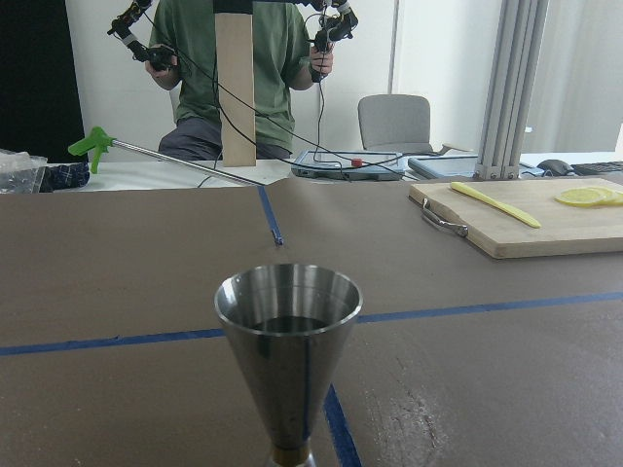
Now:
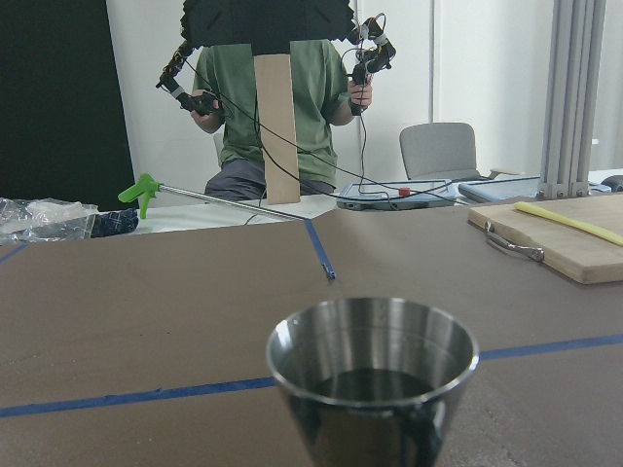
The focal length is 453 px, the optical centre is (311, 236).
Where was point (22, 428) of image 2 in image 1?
out of view
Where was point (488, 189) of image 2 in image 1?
[434, 165]
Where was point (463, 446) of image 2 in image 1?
[375, 385]
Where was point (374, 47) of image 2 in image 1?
[337, 14]
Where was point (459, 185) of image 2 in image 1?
[409, 159]
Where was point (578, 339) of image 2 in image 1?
[482, 304]
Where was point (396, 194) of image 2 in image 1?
[349, 164]
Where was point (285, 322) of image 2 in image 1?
[230, 280]
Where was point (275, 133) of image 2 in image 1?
[234, 95]
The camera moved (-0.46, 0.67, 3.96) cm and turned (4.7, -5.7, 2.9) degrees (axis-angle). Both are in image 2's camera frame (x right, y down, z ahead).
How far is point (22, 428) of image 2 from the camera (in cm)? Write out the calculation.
In image 1: out of view, so can't triangulate
Estimated depth ≈ 26.1 cm
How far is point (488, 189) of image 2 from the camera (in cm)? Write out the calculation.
In image 1: (434, 165)
Lens distortion: small
Without the rotation = (434, 165) rotated by (-4.7, 5.7, -2.9) degrees = (479, 194)
Shift in x = 479 - 488 = -9 px, too small to triangulate
Estimated depth ≈ 114.7 cm
